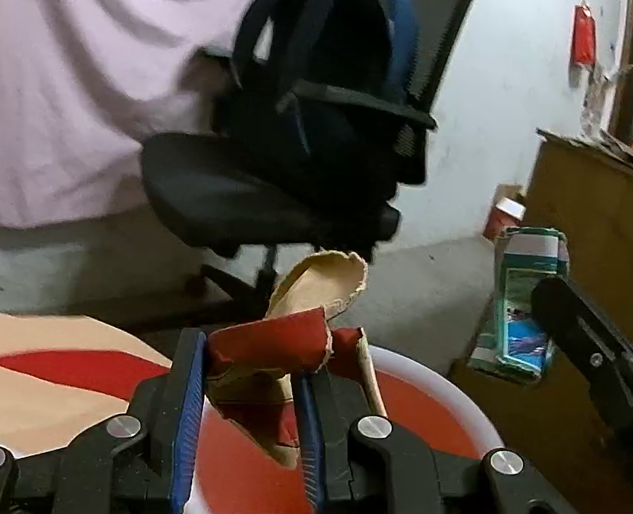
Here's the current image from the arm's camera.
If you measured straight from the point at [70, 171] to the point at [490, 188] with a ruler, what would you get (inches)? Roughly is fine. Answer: About 78 inches
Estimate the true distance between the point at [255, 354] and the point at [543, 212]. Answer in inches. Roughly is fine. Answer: About 34 inches
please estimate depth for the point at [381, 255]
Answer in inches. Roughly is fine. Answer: About 72 inches
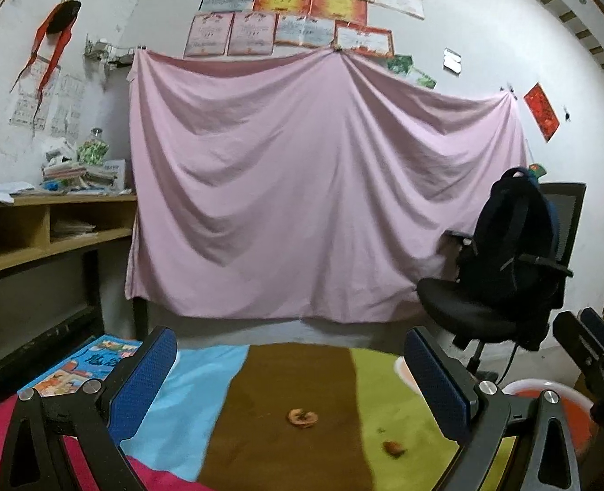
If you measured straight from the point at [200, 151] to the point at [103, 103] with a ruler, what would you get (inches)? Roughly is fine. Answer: About 26 inches
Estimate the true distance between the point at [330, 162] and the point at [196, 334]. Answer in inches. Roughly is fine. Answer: About 36 inches
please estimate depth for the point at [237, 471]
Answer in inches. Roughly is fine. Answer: About 6 inches
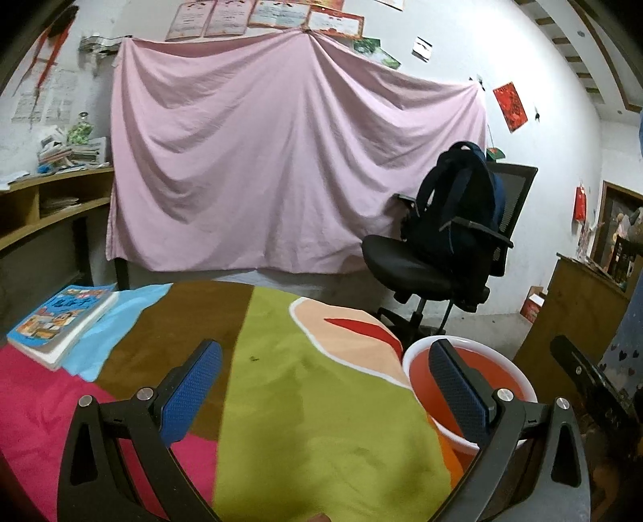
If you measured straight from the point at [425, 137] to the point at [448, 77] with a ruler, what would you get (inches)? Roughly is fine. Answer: About 18 inches
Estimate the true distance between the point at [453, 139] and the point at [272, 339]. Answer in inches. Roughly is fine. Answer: About 51 inches
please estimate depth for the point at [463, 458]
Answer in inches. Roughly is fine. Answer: About 8 inches
